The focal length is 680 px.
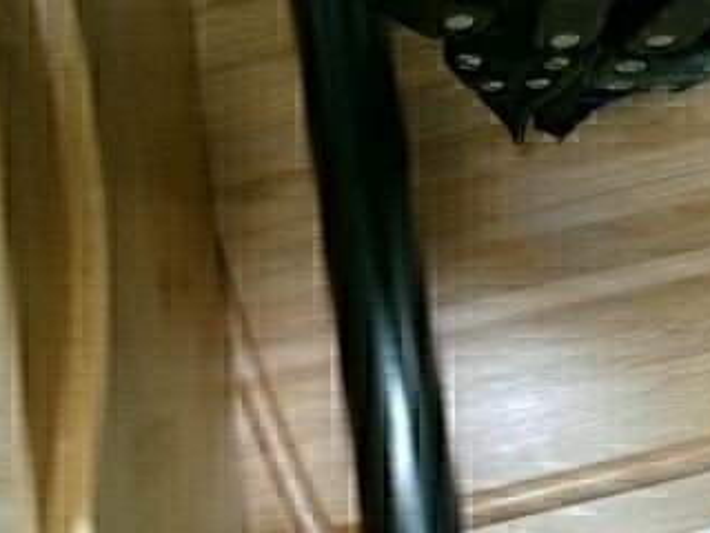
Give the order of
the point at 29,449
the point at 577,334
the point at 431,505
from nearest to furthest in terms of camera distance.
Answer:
the point at 29,449, the point at 431,505, the point at 577,334

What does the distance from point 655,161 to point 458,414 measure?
0.314 ft

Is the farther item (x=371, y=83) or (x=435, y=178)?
(x=435, y=178)

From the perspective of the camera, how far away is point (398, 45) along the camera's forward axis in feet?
0.689

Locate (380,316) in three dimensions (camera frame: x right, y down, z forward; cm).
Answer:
(0.5, 1.1, 14.5)

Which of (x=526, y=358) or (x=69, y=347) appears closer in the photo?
(x=69, y=347)

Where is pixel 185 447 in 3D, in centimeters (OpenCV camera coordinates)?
(-4.0, 4.2, 16.5)

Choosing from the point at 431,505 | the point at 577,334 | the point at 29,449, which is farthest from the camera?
the point at 577,334

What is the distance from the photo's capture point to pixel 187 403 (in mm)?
170

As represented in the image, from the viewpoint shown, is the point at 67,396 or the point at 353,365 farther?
the point at 353,365

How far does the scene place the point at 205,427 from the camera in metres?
0.180

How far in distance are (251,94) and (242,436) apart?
10.4cm

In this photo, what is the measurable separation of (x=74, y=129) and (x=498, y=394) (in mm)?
132

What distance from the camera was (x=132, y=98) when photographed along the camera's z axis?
161mm

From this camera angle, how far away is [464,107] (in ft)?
0.676

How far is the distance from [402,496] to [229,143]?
0.397ft

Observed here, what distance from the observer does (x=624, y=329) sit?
198 millimetres

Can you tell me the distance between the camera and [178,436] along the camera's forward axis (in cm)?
16.1

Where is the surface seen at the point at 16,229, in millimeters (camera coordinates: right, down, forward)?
(-59, -6, 125)

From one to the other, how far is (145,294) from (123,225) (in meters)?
0.016

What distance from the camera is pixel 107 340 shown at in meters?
0.133

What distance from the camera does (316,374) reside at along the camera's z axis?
0.675 feet
